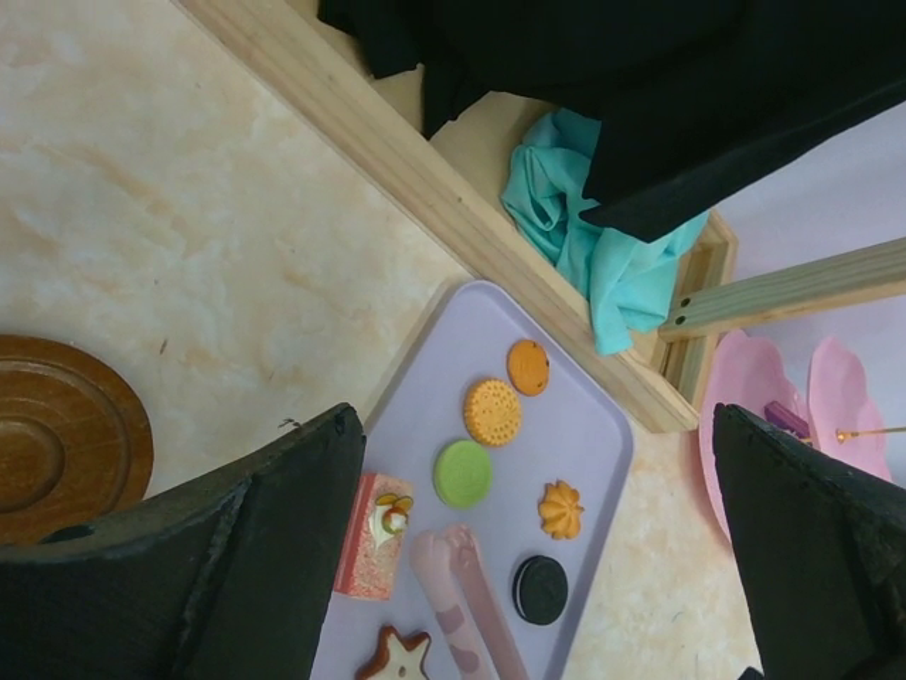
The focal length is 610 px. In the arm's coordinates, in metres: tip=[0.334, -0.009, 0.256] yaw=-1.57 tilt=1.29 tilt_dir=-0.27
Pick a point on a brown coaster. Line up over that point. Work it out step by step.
Brown coaster: at (37, 417)
Where the gripper would land: (223, 483)
Error right in the image ≈ -0.084 m
Error up in the image ≈ 0.022 m
Image right, in the arm's axes = (cos(yaw), sin(yaw)) = (cos(-1.57), sin(-1.57)) = (0.001, -1.000)
Image up, in the arm's axes = (-sin(yaw), cos(yaw)) = (1.000, 0.001)
Move = error right · image right + error up · image up = -0.084 · (0.001, -1.000) + 0.022 · (1.000, 0.001) = (0.022, 0.084) m
New position = tip + move = (0.334, -0.009) + (0.022, 0.084) = (0.356, 0.075) m
Length of the move = √(0.022² + 0.084²) = 0.087 m
Already lined up (within 0.02 m)? 0.087 ≥ 0.02, so no
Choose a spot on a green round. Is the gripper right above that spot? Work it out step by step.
Green round: at (462, 463)
Where the gripper would land: (223, 483)
Error right in the image ≈ 0.147 m
Error up in the image ≈ 0.021 m
Image right, in the arm's axes = (cos(yaw), sin(yaw)) = (cos(-1.57), sin(-1.57)) = (0.001, -1.000)
Image up, in the arm's axes = (-sin(yaw), cos(yaw)) = (1.000, 0.001)
Move = error right · image right + error up · image up = 0.147 · (0.001, -1.000) + 0.021 · (1.000, 0.001) = (0.021, -0.147) m
New position = tip + move = (0.334, -0.009) + (0.021, -0.147) = (0.355, -0.156) m
Length of the move = √(0.021² + (-0.147)²) = 0.148 m
Lined up (within 0.02 m)? 0.148 ≥ 0.02, so no
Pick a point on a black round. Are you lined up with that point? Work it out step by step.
Black round: at (541, 580)
Where the gripper would land: (223, 483)
Error right in the image ≈ 0.219 m
Error up in the image ≈ -0.055 m
Image right, in the arm's axes = (cos(yaw), sin(yaw)) = (cos(-1.57), sin(-1.57)) = (0.001, -1.000)
Image up, in the arm's axes = (-sin(yaw), cos(yaw)) = (1.000, 0.001)
Move = error right · image right + error up · image up = 0.219 · (0.001, -1.000) + (-0.055) · (1.000, 0.001) = (-0.055, -0.219) m
New position = tip + move = (0.334, -0.009) + (-0.055, -0.219) = (0.279, -0.228) m
Length of the move = √((-0.055)² + (-0.219)²) = 0.226 m
Lined up (within 0.02 m)? 0.226 ≥ 0.02, so no
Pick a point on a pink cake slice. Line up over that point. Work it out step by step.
Pink cake slice: at (365, 577)
Where the gripper would land: (223, 483)
Error right in the image ≈ 0.069 m
Error up in the image ≈ -0.047 m
Image right, in the arm's axes = (cos(yaw), sin(yaw)) = (cos(-1.57), sin(-1.57)) = (0.001, -1.000)
Image up, in the arm's axes = (-sin(yaw), cos(yaw)) = (1.000, 0.001)
Move = error right · image right + error up · image up = 0.069 · (0.001, -1.000) + (-0.047) · (1.000, 0.001) = (-0.047, -0.069) m
New position = tip + move = (0.334, -0.009) + (-0.047, -0.069) = (0.287, -0.078) m
Length of the move = √((-0.047)² + (-0.069)²) = 0.083 m
Already lined up (within 0.02 m)? 0.083 ≥ 0.02, so no
